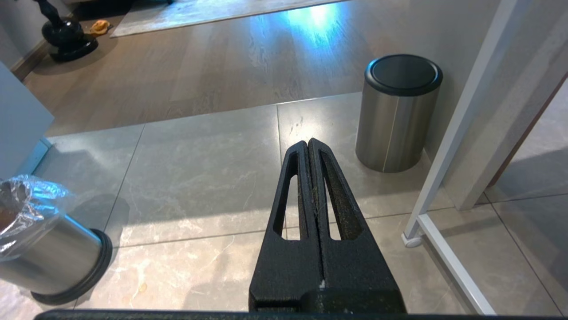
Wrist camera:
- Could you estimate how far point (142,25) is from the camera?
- 195.8cm or so.
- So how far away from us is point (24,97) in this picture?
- Looks like 105.0cm.
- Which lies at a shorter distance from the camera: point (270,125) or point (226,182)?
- The nearer one is point (226,182).
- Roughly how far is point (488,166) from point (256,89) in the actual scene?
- Looks like 96.2cm.
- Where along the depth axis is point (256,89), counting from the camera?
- Approximately 131.6cm.
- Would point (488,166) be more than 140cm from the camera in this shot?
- no
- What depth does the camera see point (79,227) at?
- I'd say 78.2cm.
